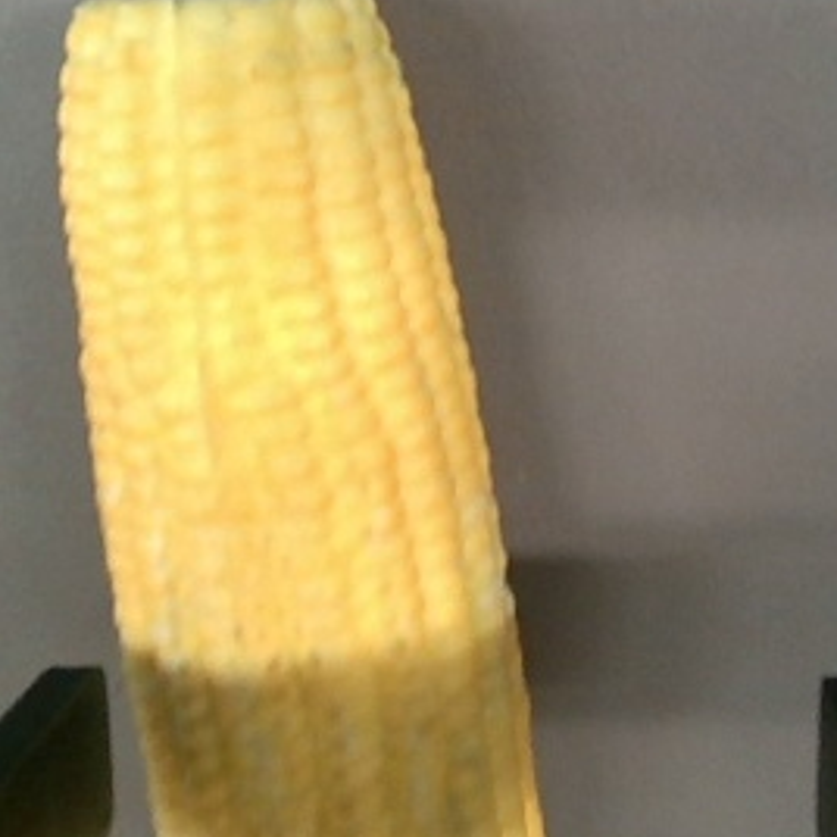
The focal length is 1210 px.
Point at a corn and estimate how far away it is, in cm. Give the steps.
Location: (298, 510)
Edge pixels: (105, 535), (491, 476)
Apparent size = √((491 − 105)² + (535 − 476)²) = 390 px
Physical size ≈ 4.5 cm
Distance = focal length × physical size ÷ apparent size = 1210 × 4.5 ÷ 390 = 14.0 cm
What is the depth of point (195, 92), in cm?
12.7
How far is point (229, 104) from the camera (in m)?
0.128
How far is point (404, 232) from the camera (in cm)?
13.7
